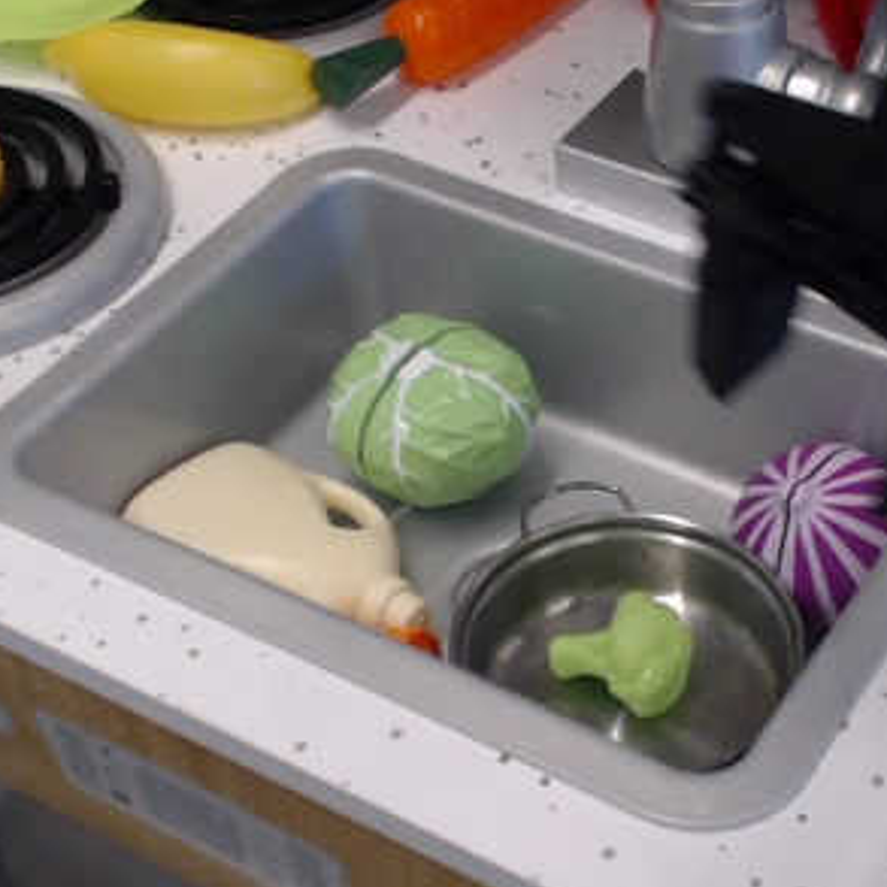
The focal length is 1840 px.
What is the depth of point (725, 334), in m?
0.403
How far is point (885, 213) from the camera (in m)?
0.358
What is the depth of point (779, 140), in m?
0.375
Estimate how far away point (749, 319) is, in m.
0.402
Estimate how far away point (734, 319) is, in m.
0.398
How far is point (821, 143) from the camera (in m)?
0.377
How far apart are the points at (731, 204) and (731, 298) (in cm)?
2.2
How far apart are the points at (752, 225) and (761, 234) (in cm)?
0.4
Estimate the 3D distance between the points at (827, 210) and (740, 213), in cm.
2.2
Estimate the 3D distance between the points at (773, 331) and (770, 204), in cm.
4.5
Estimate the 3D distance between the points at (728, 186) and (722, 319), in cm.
2.9
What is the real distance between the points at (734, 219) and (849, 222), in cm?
2.8
